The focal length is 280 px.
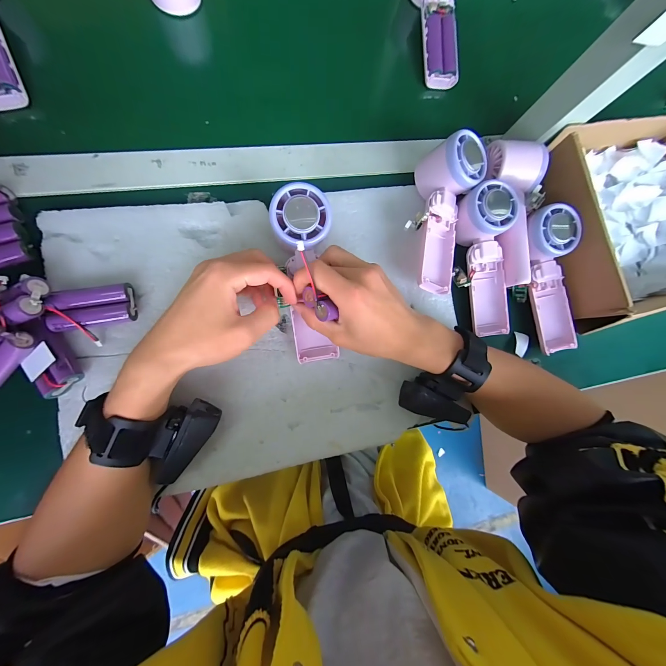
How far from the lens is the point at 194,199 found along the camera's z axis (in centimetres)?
29.9

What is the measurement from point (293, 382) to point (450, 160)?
275 mm

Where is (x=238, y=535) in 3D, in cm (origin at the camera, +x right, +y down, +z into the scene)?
(-13.4, 28.5, 39.7)

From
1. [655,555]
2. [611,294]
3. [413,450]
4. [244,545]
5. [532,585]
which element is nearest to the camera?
[655,555]

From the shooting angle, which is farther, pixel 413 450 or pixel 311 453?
pixel 413 450

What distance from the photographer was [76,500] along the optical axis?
21.0cm

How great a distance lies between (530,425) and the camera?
0.286 meters

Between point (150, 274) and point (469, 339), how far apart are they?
12.37 inches

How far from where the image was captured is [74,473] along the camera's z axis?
0.214 metres

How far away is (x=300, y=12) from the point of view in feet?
1.519

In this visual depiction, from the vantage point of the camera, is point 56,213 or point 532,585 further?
point 56,213

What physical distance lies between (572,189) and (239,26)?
566 mm

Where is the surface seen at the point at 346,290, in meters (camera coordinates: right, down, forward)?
(0.011, -0.034, 0.223)

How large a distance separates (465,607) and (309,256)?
302mm

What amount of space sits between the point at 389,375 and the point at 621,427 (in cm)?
21.7

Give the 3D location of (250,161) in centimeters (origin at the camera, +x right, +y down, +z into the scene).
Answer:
(-9.2, -19.1, 31.5)

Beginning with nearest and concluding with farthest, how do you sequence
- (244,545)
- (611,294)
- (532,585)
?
1. (532,585)
2. (611,294)
3. (244,545)

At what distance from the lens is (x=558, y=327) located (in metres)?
0.345

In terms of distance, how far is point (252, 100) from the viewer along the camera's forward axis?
53.0 cm

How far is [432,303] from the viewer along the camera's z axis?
0.323 m

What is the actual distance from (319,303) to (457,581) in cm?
25.1

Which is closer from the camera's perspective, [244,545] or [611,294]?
[611,294]

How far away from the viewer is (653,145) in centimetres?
34.9
